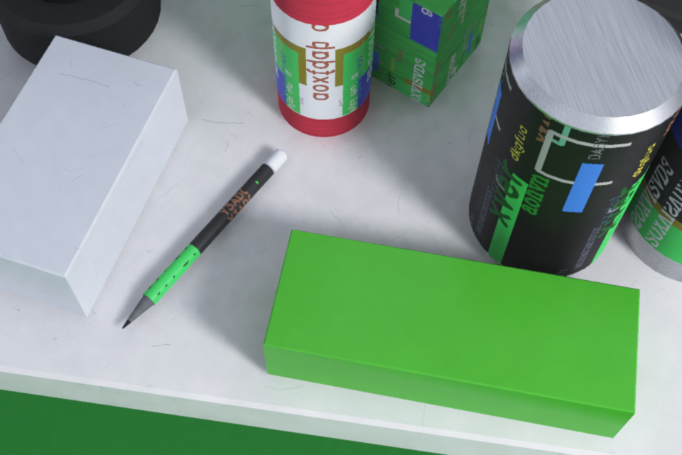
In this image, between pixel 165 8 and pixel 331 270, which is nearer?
pixel 331 270

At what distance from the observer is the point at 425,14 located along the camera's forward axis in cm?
42.6

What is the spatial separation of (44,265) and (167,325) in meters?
0.061

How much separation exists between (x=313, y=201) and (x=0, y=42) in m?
0.189

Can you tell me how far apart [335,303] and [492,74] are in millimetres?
169

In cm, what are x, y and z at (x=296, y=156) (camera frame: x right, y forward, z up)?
(-2.2, 46.4, 3.4)

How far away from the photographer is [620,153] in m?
0.341

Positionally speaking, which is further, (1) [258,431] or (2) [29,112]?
(1) [258,431]

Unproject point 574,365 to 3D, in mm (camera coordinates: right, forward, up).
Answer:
(92, 378, -55)

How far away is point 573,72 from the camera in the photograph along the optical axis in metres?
0.337

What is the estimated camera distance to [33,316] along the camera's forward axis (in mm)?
422

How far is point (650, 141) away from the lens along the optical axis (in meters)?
0.341

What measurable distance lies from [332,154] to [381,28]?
0.064m

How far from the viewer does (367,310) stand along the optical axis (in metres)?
0.388

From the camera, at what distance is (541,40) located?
0.344 m

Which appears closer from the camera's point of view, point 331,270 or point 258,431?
point 331,270

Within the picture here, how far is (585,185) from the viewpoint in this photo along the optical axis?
0.359 metres
